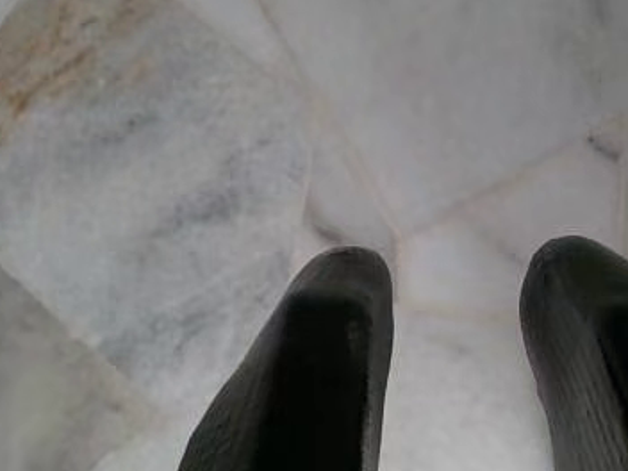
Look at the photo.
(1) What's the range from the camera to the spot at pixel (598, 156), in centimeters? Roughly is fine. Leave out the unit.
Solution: 62
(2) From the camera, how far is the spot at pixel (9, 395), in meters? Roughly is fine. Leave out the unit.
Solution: 0.78
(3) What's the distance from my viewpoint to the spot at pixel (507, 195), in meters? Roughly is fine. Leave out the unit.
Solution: 0.64
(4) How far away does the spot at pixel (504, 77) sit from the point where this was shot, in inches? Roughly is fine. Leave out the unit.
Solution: 25
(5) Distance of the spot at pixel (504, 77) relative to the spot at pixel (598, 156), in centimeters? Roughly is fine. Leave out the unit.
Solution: 11
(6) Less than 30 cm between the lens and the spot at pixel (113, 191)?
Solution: nope
